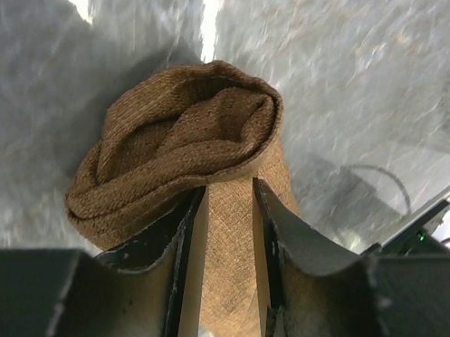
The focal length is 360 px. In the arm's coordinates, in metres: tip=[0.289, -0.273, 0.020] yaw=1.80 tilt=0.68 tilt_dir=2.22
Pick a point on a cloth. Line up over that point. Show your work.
Cloth: at (196, 126)
Going straight down, the gripper lands at: (225, 185)
Gap right in the picture ≈ -0.012 m
Gap up in the picture ≈ 0.035 m
Picture right, in the arm's axes = (cos(yaw), sin(yaw)) = (cos(1.80), sin(1.80)) = (-0.227, 0.974)
Picture up, in the arm's axes = (-sin(yaw), cos(yaw)) = (-0.974, -0.227)
Move = gap right * picture right + gap up * picture up = -0.012 * (-0.227, 0.974) + 0.035 * (-0.974, -0.227) = (-0.031, -0.020) m
Goal = tip + move = (0.289, -0.273) + (-0.031, -0.020) = (0.258, -0.293) m
Length of the move = sqrt((-0.031)^2 + (-0.020)^2) = 0.037 m
Lined up before the move (within 0.02 m)? 0.037 >= 0.02, so no
